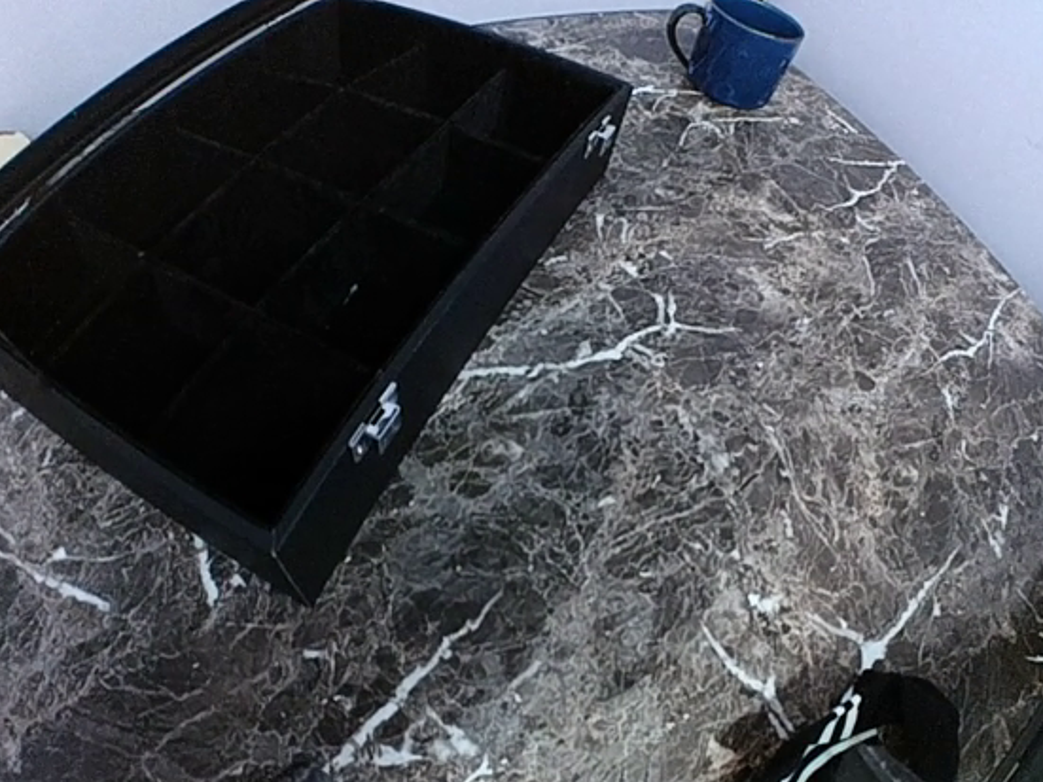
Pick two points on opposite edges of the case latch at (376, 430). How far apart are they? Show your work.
True size ≈ 2.8 cm
Edge pixels: (355, 461), (398, 401)
Size in pixels = √((398 − 355)² + (461 − 401)²) = 74 px
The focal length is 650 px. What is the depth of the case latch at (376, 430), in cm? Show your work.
Distance from the camera = focal length × true size / size in pixels = 650 × 2.8 / 74 = 24.6 cm
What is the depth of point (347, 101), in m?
0.35
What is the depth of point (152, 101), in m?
0.29
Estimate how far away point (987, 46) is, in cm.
47.7
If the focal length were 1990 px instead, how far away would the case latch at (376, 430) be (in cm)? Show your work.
Distance from the camera = focal length × true size / size in pixels = 1990 × 2.8 / 74 = 75.3 cm
